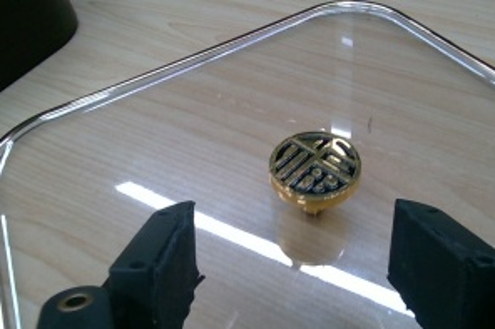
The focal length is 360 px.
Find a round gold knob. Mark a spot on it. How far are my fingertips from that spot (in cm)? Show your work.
Where the fingertips would meet: pixel (292, 221), depth ≈ 11.2 cm
Round gold knob: pixel (315, 161), depth ≈ 13.0 cm
Ahead = object depth - fingertip depth = 13.0 - 11.2 = 1.8 cm
Right of the fingertips ≈ 1.0 cm
Down from the fingertips ≈ -2.1 cm
Total distance = √(ahead² + right² + down²) = √(1.8² + 1.0² + (-2.1)²) = 2.9 cm
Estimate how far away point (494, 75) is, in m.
0.193
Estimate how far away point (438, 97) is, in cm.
18.8
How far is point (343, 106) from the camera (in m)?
0.188
